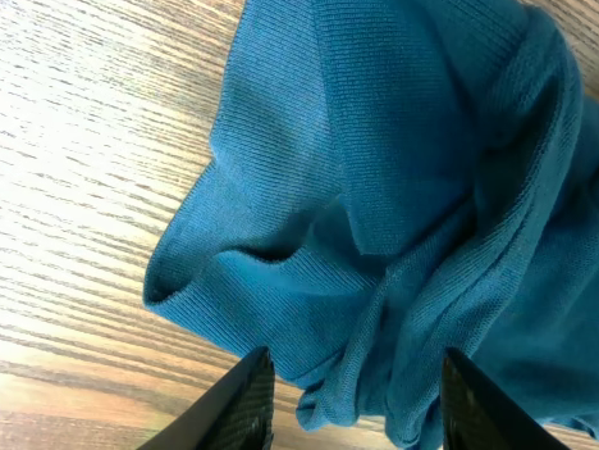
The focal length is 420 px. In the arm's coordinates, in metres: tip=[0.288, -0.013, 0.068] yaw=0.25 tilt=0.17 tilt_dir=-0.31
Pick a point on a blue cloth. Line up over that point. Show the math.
Blue cloth: at (431, 208)
Going straight down, the gripper lands at: (331, 215)
Offset right in the picture ≈ 0.036 m
Offset up in the picture ≈ 0.004 m
Picture right, in the arm's axes = (cos(yaw), sin(yaw)) = (cos(0.25), sin(0.25)) = (0.969, 0.247)
Picture up, in the arm's axes = (-sin(yaw), cos(yaw)) = (-0.247, 0.969)
Move = offset right · picture right + offset up · picture up = 0.036 · (0.969, 0.247) + 0.004 · (-0.247, 0.969) = (0.034, 0.013) m
Target = tip + move = (0.288, -0.013) + (0.034, 0.013) = (0.322, 0.000) m
Length of the move = √(0.034² + 0.013²) = 0.036 m
Lined up before the move (within 0.02 m)? 0.036 ≥ 0.02, so no
